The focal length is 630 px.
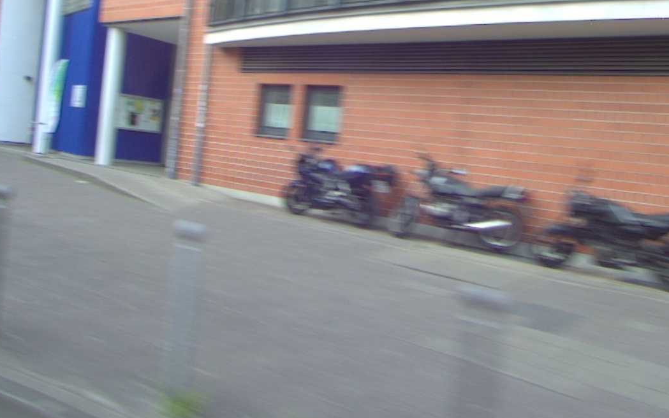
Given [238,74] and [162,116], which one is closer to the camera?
[238,74]

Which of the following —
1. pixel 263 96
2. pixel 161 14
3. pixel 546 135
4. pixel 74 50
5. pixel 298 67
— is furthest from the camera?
pixel 74 50

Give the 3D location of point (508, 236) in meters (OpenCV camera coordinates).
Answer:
(2.55, 0.38, 9.25)

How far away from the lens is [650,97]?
8.04 meters

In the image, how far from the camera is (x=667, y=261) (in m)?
7.16

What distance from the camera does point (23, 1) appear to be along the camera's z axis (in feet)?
70.4

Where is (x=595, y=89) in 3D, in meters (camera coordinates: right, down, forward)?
(3.56, -1.57, 8.48)

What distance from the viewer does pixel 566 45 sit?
877cm

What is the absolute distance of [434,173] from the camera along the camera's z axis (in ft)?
31.0

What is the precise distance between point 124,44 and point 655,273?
1550 centimetres

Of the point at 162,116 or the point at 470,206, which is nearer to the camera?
the point at 470,206

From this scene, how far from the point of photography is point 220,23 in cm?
1274

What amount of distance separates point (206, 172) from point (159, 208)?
3146mm

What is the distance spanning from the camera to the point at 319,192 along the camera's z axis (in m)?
10.6

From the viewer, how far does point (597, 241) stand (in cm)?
763

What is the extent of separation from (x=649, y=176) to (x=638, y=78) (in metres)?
1.24

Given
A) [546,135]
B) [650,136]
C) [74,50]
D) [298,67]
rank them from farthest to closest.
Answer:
1. [74,50]
2. [298,67]
3. [546,135]
4. [650,136]

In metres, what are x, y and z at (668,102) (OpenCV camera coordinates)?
(4.25, -1.30, 7.90)

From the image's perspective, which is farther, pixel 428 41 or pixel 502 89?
pixel 428 41

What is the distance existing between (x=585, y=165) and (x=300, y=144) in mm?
5517

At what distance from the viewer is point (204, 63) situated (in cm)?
1372

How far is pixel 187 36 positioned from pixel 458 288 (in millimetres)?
9912

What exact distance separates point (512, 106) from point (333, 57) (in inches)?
145
